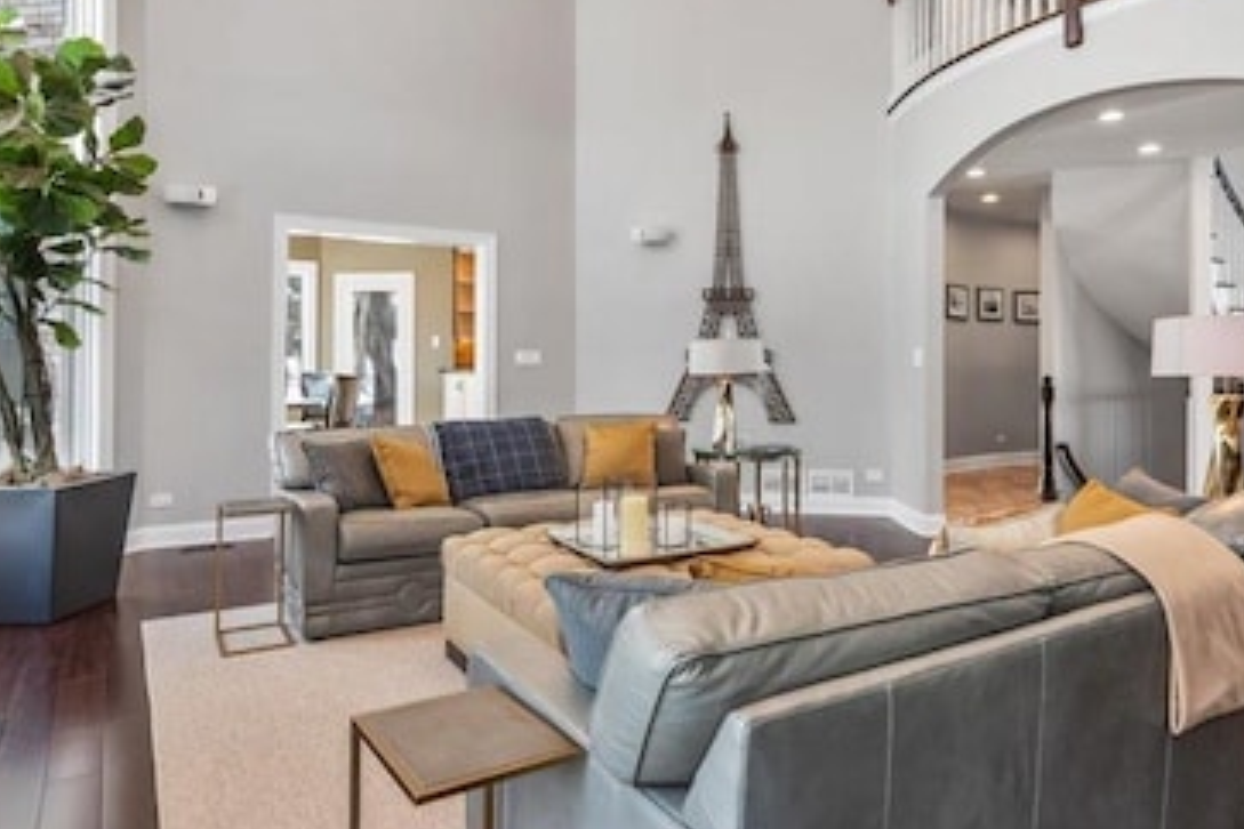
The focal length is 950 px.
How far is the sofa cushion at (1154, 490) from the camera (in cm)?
278.5
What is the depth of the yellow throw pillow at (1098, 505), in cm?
251.8
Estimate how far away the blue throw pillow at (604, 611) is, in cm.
161.9
